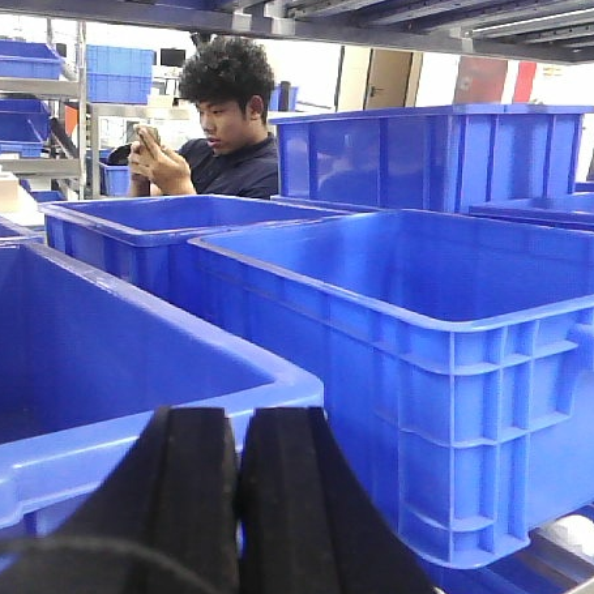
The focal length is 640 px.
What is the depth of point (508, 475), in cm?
40.4
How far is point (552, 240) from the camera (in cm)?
67.0
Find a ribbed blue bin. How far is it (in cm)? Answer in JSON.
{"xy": [449, 158], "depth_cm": 89.1}
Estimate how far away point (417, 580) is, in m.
0.07
